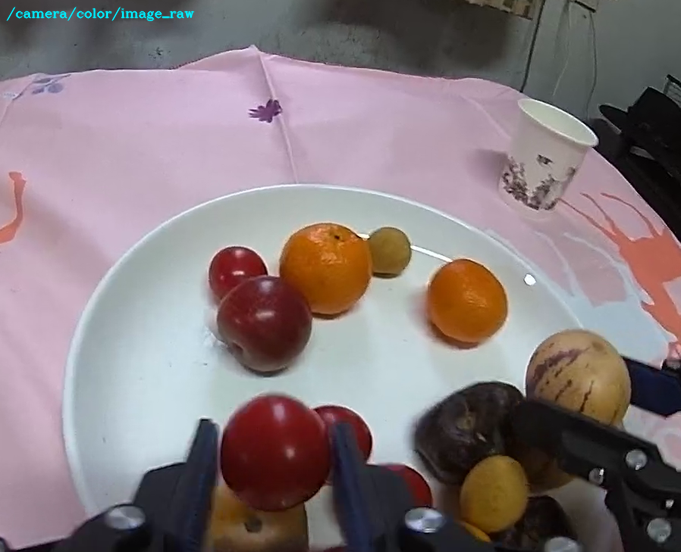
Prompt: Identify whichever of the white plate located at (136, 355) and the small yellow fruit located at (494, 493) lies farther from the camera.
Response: It's the white plate.

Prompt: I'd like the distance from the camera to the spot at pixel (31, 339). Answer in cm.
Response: Close to 18.4 cm.

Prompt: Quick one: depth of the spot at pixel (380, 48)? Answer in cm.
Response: I'd estimate 93.3 cm.

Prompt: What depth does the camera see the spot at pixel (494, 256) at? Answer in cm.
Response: Around 27.3 cm.

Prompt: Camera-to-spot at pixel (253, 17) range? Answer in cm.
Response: 80.4 cm.

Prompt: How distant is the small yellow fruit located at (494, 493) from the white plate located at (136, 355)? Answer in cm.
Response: About 15.4 cm apart.

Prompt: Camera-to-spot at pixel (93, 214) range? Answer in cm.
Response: Somewhere near 24.7 cm.

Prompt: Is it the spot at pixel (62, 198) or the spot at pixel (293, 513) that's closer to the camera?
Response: The spot at pixel (293, 513) is the nearer one.

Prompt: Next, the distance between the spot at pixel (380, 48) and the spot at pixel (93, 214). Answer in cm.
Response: About 86.1 cm apart.

